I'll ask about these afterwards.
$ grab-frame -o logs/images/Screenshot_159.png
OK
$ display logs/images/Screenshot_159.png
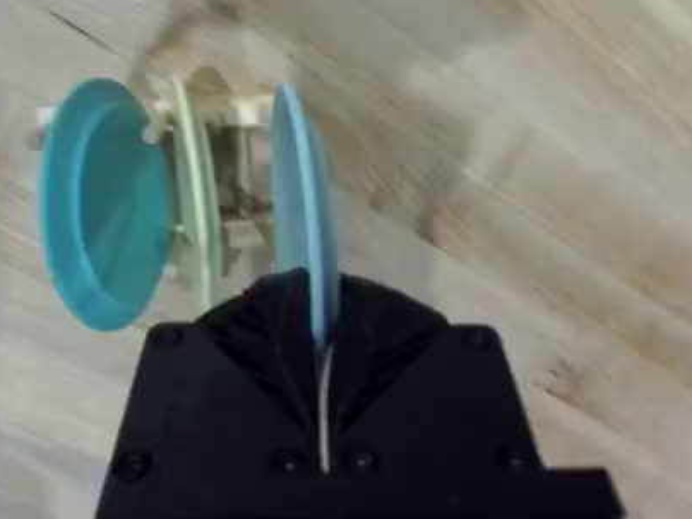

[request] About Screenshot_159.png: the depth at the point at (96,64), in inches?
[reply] Estimated at 12.7 inches.
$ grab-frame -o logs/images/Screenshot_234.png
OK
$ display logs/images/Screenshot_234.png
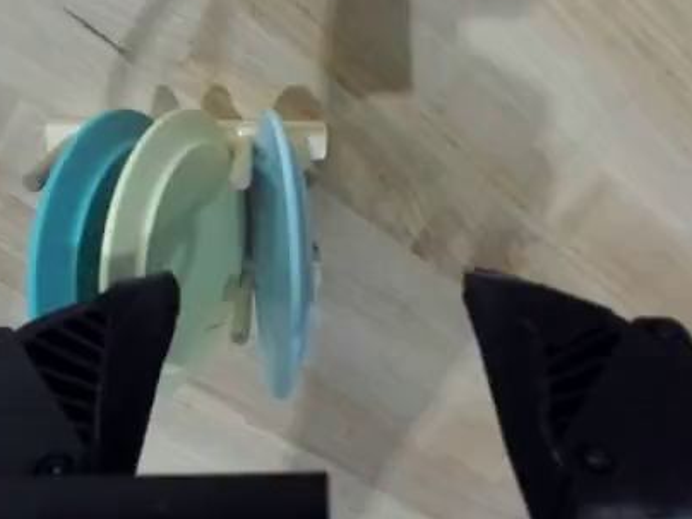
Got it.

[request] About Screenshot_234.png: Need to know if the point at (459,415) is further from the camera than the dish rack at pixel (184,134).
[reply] yes
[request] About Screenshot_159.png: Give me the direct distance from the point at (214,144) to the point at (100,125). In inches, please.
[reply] Approximately 3.6 inches.
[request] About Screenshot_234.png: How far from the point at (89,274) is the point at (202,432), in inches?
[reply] About 6.9 inches, straight-line.
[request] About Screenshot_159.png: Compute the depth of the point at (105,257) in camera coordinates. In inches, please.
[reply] Depth: 10.6 inches.
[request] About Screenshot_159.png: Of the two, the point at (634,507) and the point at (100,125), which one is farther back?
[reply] Looks like the point at (634,507).
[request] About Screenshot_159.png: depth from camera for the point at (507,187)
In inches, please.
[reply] About 15.2 inches from the camera.
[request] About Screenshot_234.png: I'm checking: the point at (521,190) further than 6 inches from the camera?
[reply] yes
